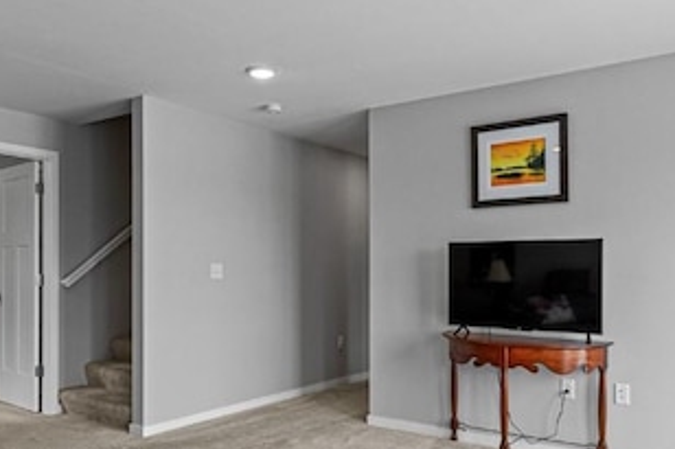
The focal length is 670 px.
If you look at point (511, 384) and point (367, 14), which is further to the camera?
point (511, 384)

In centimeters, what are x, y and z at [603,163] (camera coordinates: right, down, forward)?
(157, -34, 406)

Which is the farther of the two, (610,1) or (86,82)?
(86,82)

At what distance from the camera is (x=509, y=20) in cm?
339

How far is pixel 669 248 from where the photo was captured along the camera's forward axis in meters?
3.81

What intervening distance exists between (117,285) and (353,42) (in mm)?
3393

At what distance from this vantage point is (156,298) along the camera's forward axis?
4.65 metres

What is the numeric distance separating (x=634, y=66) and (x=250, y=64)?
7.24 feet

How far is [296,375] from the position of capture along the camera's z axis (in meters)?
5.96

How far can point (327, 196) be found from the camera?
6.50 m

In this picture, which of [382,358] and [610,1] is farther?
[382,358]

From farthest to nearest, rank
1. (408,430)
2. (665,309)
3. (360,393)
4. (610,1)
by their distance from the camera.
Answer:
(360,393) > (408,430) > (665,309) > (610,1)

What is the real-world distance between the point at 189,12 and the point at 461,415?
9.80 ft

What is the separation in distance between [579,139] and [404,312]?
1.62m

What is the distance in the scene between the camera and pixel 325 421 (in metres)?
4.91

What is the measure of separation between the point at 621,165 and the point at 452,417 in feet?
6.15

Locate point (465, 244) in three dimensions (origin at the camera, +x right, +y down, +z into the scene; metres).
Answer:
(0.83, 0.14, 4.37)

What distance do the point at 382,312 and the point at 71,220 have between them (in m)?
2.70

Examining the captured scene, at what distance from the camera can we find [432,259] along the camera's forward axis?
184 inches

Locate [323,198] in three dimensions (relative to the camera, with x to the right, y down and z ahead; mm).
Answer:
(-145, -226, 6428)

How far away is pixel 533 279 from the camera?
4.06 metres

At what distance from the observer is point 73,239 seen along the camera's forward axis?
551 centimetres

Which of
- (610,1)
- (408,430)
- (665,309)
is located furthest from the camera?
(408,430)
